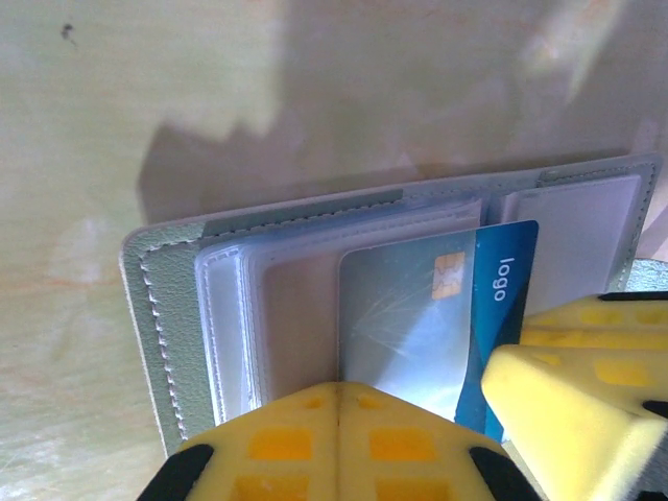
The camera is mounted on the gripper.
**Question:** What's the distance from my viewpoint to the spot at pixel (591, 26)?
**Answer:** 0.104 metres

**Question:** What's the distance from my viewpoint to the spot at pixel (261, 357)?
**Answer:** 0.080 metres

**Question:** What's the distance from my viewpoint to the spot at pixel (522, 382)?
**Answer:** 0.097 metres

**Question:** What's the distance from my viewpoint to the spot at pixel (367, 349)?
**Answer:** 0.091 metres

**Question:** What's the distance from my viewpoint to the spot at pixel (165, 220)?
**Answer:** 0.072 metres

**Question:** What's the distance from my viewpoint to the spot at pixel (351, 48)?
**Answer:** 0.077 metres

